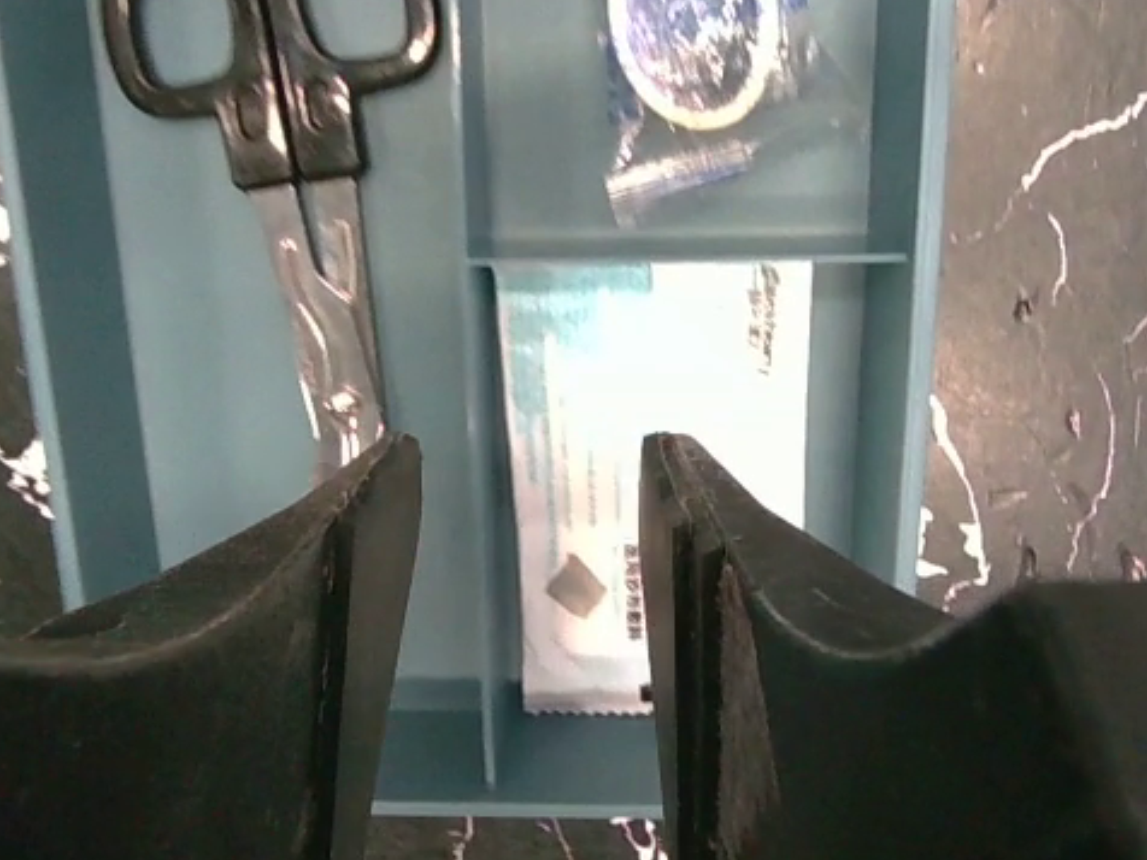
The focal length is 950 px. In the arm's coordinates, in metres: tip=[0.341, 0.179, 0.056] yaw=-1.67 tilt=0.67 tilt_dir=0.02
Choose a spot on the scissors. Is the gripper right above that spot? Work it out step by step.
Scissors: pixel (285, 95)
Going straight down, the gripper lands at: (553, 384)
Offset right in the image ≈ -0.050 m
Offset up in the image ≈ 0.056 m
Image right, in the arm's axes = (cos(yaw), sin(yaw)) = (cos(-1.67), sin(-1.67)) = (-0.099, -0.995)
Image up, in the arm's axes = (-sin(yaw), cos(yaw)) = (0.995, -0.099)
Move = offset right · image right + offset up · image up = -0.050 · (-0.099, -0.995) + 0.056 · (0.995, -0.099) = (0.061, 0.044) m
New position = tip + move = (0.341, 0.179) + (0.061, 0.044) = (0.402, 0.223) m
Length of the move = √(0.061² + 0.044²) = 0.075 m
Lined up (within 0.02 m)? 0.075 ≥ 0.02, so no
